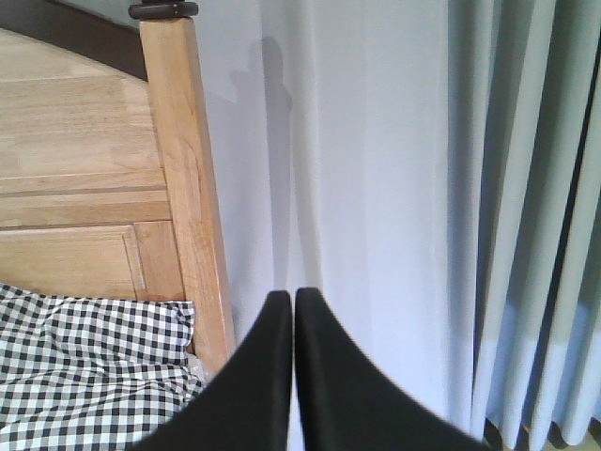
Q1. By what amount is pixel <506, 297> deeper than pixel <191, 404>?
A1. 0.935 m farther.

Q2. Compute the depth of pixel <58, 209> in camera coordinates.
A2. That's 0.735 m.

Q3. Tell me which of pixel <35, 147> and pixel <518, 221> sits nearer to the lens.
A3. Pixel <35, 147>, I think.

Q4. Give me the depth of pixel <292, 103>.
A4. Looks like 0.771 m.

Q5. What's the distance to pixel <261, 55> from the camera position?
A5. 0.767 m or so.

